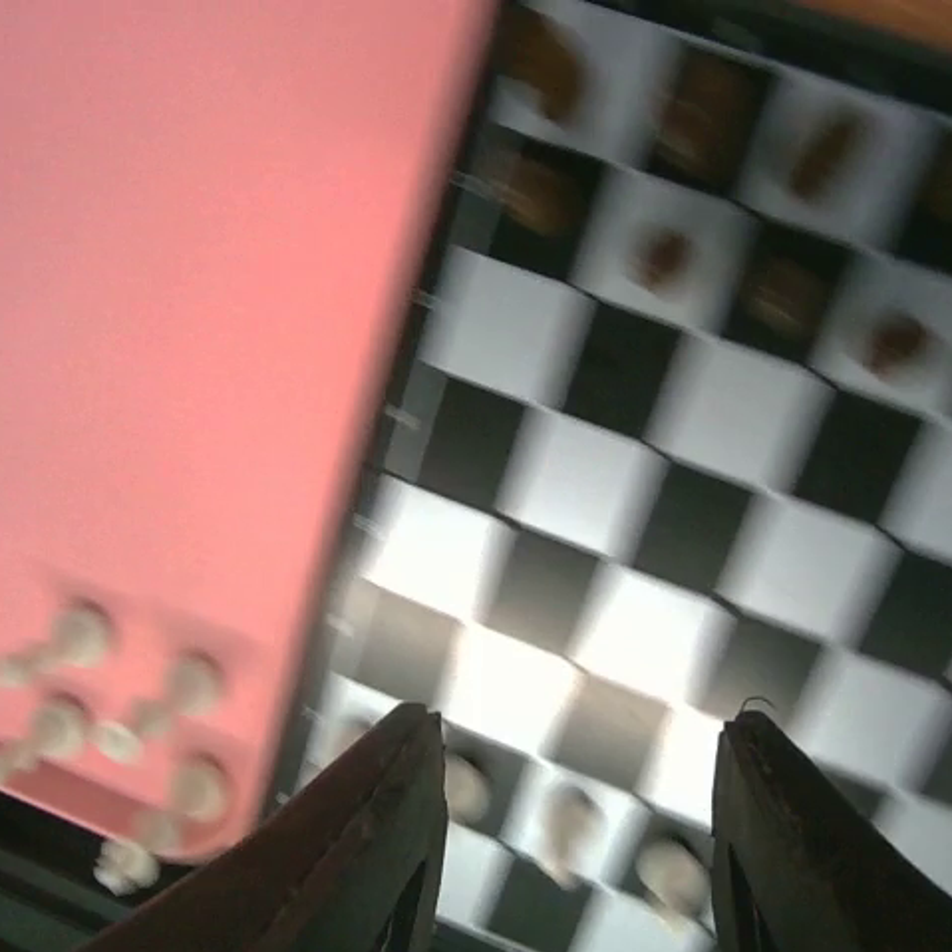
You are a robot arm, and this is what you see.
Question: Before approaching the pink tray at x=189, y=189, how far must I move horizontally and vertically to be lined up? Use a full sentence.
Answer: In the plane at right angles to the fingers, the tool must move to align with the pink tray at x=189, y=189 by 11.6 cm to the left and 5.0 cm up.

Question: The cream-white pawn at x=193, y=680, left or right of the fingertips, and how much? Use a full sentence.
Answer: In the left-right direction, the cream-white pawn at x=193, y=680 is displaced from the claw by 12.8 cm to the left.

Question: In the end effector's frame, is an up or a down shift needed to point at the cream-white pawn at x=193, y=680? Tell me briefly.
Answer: The gripper should go down.

